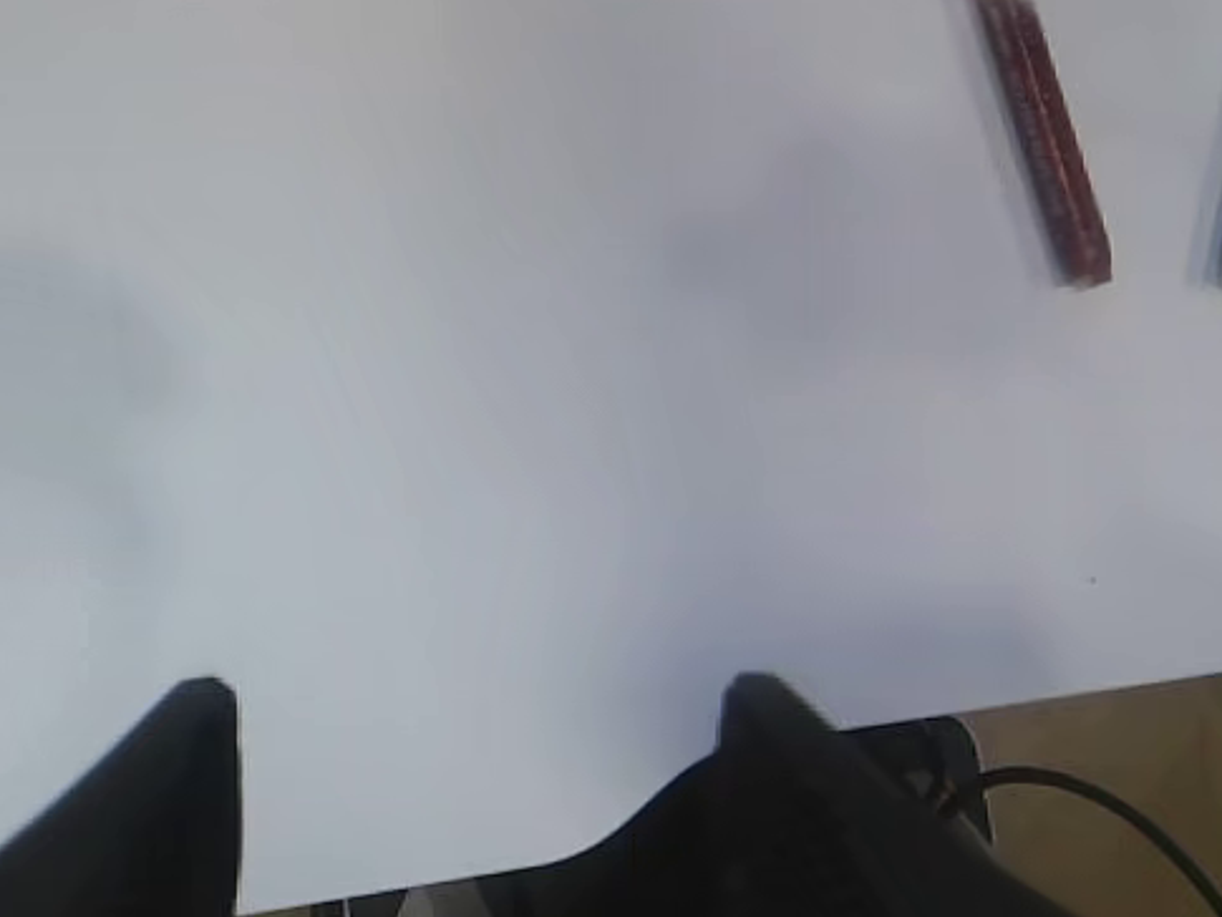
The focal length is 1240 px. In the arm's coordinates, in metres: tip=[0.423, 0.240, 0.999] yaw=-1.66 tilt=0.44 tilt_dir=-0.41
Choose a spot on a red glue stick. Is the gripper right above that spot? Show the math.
Red glue stick: at (1031, 71)
Spot straight below the gripper: (348, 583)
Error right in the image ≈ 0.205 m
Error up in the image ≈ 0.155 m
Image right, in the arm's axes = (cos(yaw), sin(yaw)) = (cos(-1.66), sin(-1.66)) = (-0.089, -0.996)
Image up, in the arm's axes = (-sin(yaw), cos(yaw)) = (0.996, -0.089)
Move = error right × image right + error up × image up = 0.205 × (-0.089, -0.996) + 0.155 × (0.996, -0.089) = (0.136, -0.218) m
Target = tip + move = (0.423, 0.240) + (0.136, -0.218) = (0.559, 0.022) m
Length of the move = √(0.136² + (-0.218)²) = 0.257 m
Lined up (within 0.02 m)? 0.257 ≥ 0.02, so no
